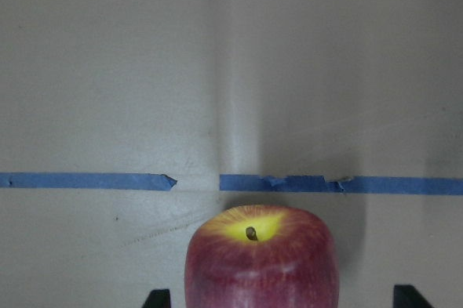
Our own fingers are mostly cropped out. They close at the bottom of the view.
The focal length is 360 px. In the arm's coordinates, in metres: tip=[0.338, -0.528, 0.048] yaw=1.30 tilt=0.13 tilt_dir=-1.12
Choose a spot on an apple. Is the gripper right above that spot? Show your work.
Apple: at (262, 266)
Going straight down, the gripper lands at: (279, 296)
Offset right in the picture ≈ -0.007 m
Offset up in the picture ≈ 0.019 m
Picture right, in the arm's axes = (cos(yaw), sin(yaw)) = (cos(1.30), sin(1.30)) = (0.267, 0.964)
Picture up, in the arm's axes = (-sin(yaw), cos(yaw)) = (-0.964, 0.267)
Move = offset right * picture right + offset up * picture up = -0.007 * (0.267, 0.964) + 0.019 * (-0.964, 0.267) = (-0.020, -0.002) m
Target = tip + move = (0.338, -0.528) + (-0.020, -0.002) = (0.318, -0.530) m
Length of the move = sqrt((-0.020)^2 + (-0.002)^2) = 0.02010 m
Lined up (within 0.02 m)? 0.02010 >= 0.02, so no
